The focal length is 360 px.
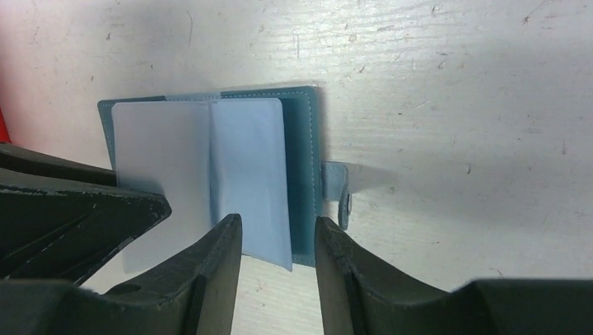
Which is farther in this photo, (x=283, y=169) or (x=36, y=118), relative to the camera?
(x=36, y=118)

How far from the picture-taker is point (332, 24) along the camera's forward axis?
0.596ft

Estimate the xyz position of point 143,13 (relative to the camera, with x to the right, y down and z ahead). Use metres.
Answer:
(-0.094, -0.095, 0.218)

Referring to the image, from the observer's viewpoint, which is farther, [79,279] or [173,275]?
[79,279]

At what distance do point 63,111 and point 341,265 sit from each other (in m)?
0.266

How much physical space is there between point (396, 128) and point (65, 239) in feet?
0.547

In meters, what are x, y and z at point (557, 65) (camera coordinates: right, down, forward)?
(0.110, -0.043, 0.155)

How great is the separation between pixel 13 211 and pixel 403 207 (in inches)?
7.13

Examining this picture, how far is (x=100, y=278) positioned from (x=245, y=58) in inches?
9.31

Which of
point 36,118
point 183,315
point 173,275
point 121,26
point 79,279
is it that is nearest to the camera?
point 183,315

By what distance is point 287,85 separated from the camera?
0.198 m

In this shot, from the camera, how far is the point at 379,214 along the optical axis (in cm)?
19.9

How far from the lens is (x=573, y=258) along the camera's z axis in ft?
0.559

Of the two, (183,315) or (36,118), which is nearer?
(183,315)

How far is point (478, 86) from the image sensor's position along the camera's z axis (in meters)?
0.166

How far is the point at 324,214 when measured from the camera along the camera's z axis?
0.683 ft

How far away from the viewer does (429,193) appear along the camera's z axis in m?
0.186

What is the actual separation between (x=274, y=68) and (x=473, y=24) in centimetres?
9.8

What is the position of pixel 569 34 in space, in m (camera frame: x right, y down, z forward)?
(0.112, -0.054, 0.151)

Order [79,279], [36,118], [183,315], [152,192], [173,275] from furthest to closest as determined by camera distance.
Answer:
[36,118] → [152,192] → [79,279] → [173,275] → [183,315]

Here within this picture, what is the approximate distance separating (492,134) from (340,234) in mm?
101

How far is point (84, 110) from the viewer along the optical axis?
25.7 cm

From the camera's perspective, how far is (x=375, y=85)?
0.598 ft
